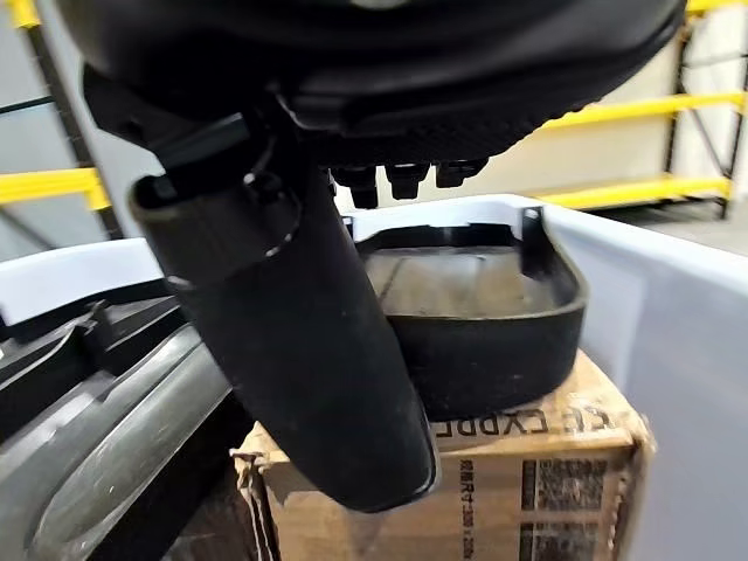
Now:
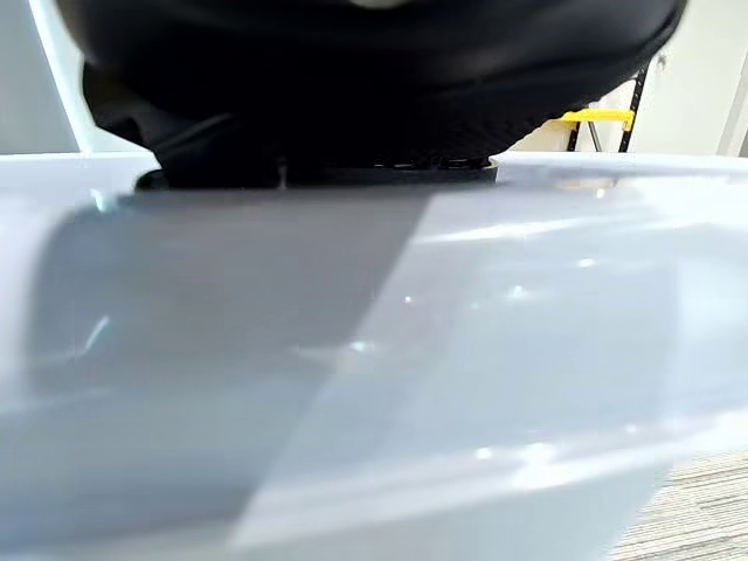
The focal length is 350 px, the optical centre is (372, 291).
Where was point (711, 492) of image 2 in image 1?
out of view
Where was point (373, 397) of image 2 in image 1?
out of view
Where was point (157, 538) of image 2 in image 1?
out of view
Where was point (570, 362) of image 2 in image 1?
out of view
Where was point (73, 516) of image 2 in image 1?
out of view
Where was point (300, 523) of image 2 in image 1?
out of view
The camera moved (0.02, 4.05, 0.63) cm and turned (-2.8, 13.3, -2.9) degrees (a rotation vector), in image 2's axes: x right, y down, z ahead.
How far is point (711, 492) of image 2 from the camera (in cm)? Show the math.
In image 1: out of view, so can't triangulate
Depth ≈ 57.9 cm
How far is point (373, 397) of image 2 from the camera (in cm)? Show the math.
In image 1: out of view, so can't triangulate
Depth ≈ 6.2 cm
